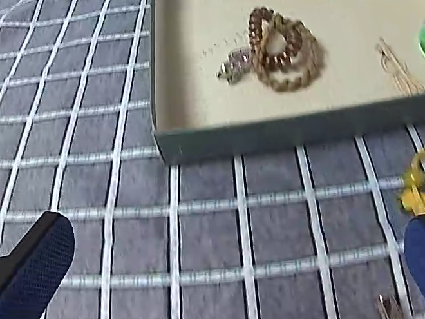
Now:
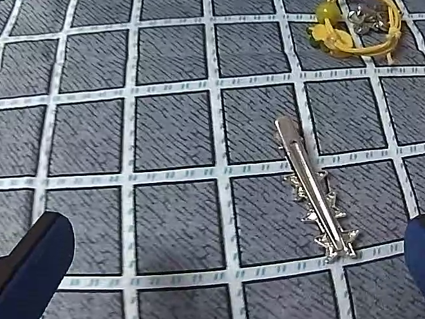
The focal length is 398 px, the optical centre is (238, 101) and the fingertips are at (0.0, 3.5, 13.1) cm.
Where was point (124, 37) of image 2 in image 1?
[234, 217]
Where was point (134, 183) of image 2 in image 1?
out of view
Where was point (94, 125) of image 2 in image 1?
[220, 305]
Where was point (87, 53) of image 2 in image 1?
[200, 233]
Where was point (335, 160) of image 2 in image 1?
[424, 317]
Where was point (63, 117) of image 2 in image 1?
[188, 297]
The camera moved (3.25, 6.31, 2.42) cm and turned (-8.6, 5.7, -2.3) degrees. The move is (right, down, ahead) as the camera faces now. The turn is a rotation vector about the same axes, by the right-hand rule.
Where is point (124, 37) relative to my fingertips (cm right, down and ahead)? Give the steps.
Same point in image 1: (234, 217)
Lens distortion: small
Without the rotation = (234, 217) rotated by (8.6, -5.7, 2.3) degrees = (192, 154)
Disparity in y = 154 − 37 = 117 px
Pixels from centre = 154 − 101 = 53 px
Depth = (focal length × move down − pixels from centre × move ahead) ÷ disparity = (398 × 6.31 − 53 × 2.42) ÷ 117 = (2511.38 − 128.26) ÷ 117 = 2383.12 ÷ 117 = 20.4 cm
Right of the camera ≈ -6.0 cm
Down from the camera ≈ -3.4 cm
From the fingertips = (right, down, depth) − fingertips = (-6.0, -3.4, 20.4) − (0.0, 3.5, 13.1) = (-6.0, -6.9, 7.3) cm
Between the fingers? no
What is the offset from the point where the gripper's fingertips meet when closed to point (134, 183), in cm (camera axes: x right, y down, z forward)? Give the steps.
Same point in image 1: out of view, so can't triangulate
Estimated depth ≈ 15.6 cm
Right of the camera ≈ -4.2 cm
Down from the camera ≈ 3.4 cm
From the fingertips = (right, down, depth) − fingertips = (-4.2, 3.4, 15.6) − (0.0, 3.5, 13.1) = (-4.2, -0.1, 2.5) cm
Between the fingers? no
